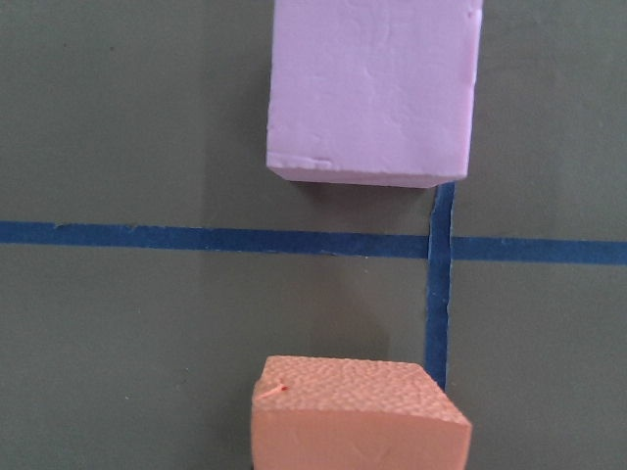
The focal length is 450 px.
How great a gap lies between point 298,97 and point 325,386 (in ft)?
0.287

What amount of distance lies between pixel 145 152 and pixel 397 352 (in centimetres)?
14.0

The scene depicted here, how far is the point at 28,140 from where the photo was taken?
20.0 centimetres

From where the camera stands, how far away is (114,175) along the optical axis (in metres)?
0.199

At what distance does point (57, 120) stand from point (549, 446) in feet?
0.842

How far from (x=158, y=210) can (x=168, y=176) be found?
0.050 feet

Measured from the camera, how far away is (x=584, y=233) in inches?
7.54

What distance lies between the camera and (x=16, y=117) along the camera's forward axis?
199mm

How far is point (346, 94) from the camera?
0.136 metres

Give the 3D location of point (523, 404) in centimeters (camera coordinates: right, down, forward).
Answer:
(9.0, 7.2, 19.5)

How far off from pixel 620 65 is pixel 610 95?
0.013 metres

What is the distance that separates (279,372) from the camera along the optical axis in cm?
14.8

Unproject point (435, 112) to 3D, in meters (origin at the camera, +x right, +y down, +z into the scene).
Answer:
(0.036, -0.037, 0.135)

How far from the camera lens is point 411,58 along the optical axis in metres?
0.134

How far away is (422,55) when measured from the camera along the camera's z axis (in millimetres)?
134

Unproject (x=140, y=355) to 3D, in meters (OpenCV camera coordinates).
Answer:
(-0.077, 0.053, 0.201)

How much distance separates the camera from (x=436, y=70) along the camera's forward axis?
0.440ft

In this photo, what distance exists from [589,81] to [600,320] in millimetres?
101
